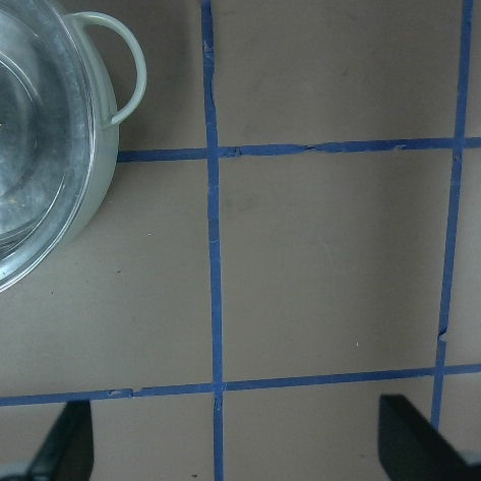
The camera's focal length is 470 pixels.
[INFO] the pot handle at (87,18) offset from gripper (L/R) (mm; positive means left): 83
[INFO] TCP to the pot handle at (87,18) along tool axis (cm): 16.5
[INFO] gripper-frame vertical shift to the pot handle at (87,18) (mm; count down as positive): -181
